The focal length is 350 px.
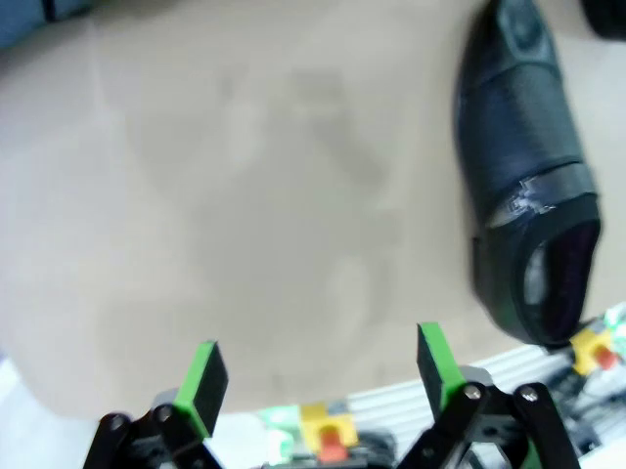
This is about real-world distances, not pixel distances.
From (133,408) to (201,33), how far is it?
36.3 cm

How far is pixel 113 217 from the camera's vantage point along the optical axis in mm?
248

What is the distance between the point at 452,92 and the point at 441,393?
0.725ft

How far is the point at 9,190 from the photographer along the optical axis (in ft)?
0.749

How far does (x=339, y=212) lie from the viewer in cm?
26.3

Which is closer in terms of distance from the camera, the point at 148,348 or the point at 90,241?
the point at 90,241

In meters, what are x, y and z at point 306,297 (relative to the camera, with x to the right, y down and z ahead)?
(-0.006, 0.046, 0.285)

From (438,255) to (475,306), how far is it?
2.82 inches

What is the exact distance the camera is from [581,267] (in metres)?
0.201

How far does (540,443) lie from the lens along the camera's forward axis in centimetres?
6.6

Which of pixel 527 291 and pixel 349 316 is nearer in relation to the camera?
pixel 527 291

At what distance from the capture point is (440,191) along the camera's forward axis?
26.3cm

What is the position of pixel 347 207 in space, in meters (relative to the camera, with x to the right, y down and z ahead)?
(0.025, -0.025, 0.262)

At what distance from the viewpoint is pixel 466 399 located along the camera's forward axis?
8.9cm

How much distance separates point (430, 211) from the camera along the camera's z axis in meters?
0.268

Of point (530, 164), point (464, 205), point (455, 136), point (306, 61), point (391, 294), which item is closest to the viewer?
point (530, 164)

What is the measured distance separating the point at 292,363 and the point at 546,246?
23.1 cm

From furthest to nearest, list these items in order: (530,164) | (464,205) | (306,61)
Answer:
1. (464,205)
2. (306,61)
3. (530,164)

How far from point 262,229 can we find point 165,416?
0.599 feet

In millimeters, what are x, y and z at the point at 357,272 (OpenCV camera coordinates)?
(35, 25, 281)

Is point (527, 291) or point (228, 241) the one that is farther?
point (228, 241)

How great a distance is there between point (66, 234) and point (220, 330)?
15.9cm

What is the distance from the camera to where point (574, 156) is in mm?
181
